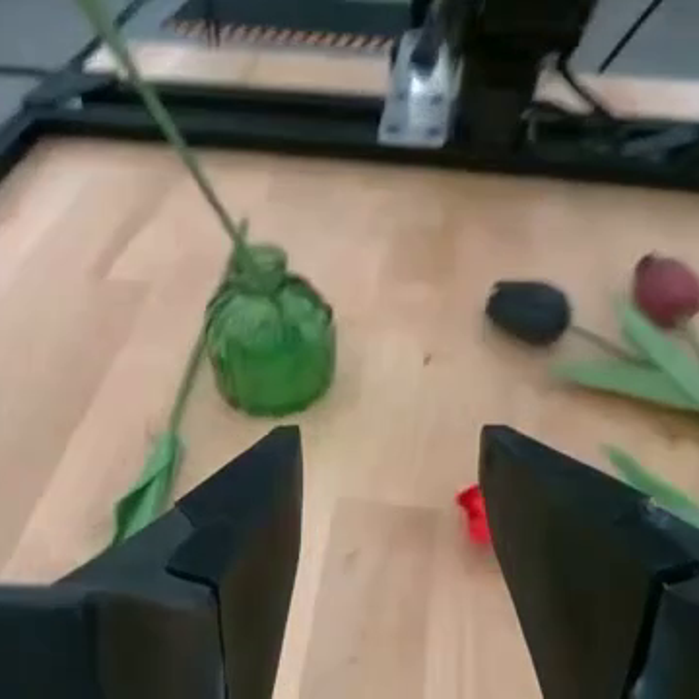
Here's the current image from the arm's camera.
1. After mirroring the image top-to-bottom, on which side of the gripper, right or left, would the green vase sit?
Left
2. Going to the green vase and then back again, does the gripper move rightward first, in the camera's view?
No
